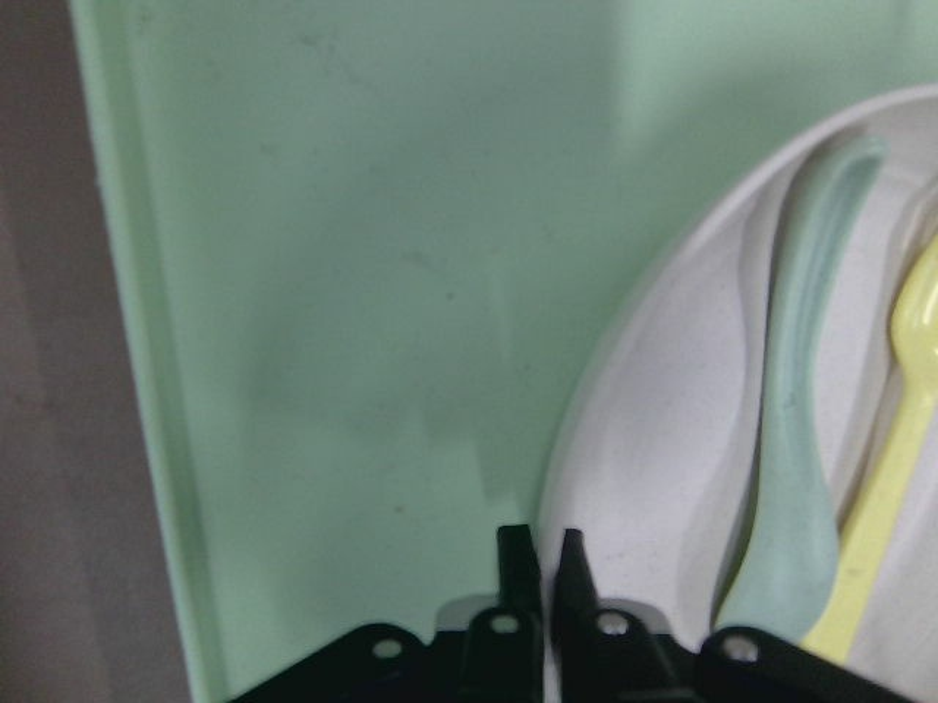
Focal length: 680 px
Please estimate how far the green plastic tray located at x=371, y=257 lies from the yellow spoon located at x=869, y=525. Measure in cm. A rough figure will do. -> Approx. 15 centimeters.
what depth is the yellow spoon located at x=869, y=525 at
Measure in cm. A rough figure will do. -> Approx. 19 centimeters.
